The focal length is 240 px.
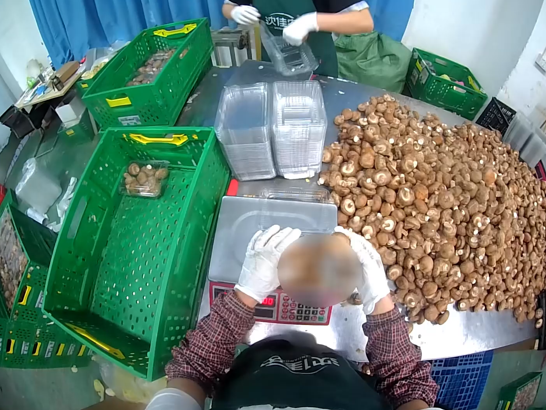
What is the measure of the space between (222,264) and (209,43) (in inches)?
41.27

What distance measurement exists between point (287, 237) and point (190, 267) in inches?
9.33

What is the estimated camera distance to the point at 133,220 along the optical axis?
2.207 feet

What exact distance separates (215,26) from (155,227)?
60.74 inches

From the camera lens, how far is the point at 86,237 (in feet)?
1.791

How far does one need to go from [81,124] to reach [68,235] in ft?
5.834

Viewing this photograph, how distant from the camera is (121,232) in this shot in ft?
2.142

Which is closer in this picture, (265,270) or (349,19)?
(265,270)

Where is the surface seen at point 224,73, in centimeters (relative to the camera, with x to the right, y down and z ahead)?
(-23.3, -62.1, 99.6)

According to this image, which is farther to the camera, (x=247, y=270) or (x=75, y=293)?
(x=75, y=293)

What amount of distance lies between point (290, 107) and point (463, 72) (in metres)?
1.878

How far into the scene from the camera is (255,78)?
0.802m

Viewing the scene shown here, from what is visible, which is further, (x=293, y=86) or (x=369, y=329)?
(x=293, y=86)

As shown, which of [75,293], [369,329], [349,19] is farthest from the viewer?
[349,19]

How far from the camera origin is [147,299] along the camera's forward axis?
570mm

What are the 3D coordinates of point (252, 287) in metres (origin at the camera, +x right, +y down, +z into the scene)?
(-0.036, 0.143, 0.400)

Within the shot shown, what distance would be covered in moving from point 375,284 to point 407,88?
1.646 m

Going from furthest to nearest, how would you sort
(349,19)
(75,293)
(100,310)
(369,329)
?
(349,19)
(100,310)
(75,293)
(369,329)

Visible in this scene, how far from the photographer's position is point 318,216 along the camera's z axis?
1.878ft

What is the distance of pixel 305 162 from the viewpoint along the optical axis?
2.105ft

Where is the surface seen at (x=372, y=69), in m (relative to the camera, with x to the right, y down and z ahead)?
(0.676, -0.914, 1.341)

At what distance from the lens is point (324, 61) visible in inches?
34.31

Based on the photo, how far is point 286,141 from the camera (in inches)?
22.19
